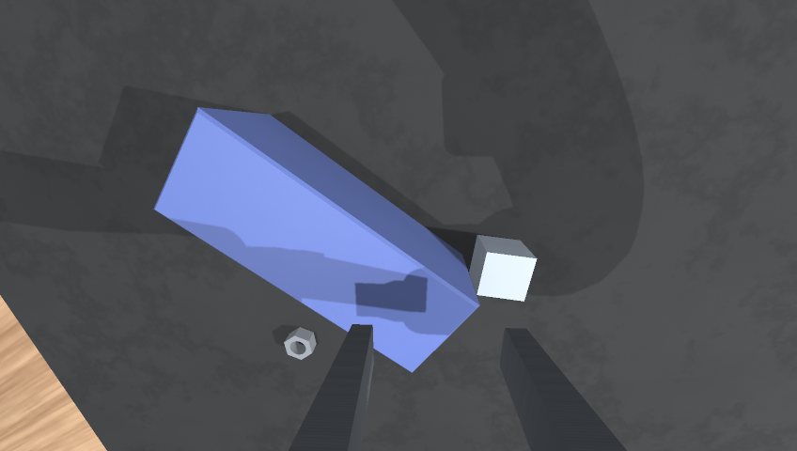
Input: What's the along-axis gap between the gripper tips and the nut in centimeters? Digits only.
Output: 7.3
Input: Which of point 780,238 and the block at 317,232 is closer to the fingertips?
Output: block at 317,232
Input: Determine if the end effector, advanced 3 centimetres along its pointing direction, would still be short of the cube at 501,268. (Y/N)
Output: Y.
